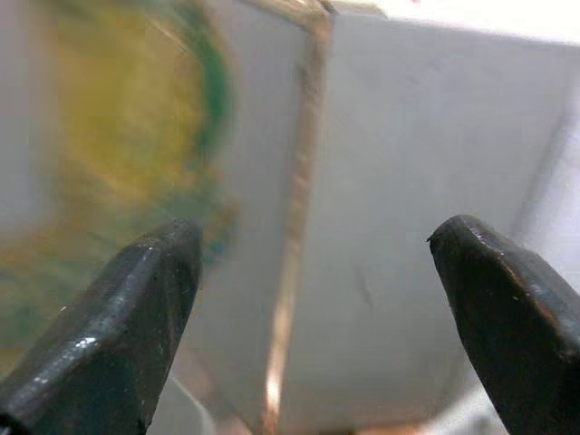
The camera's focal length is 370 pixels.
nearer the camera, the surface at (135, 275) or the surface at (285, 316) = the surface at (135, 275)
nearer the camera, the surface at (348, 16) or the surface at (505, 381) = the surface at (505, 381)
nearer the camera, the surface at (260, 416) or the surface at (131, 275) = the surface at (131, 275)
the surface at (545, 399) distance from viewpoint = 62 mm
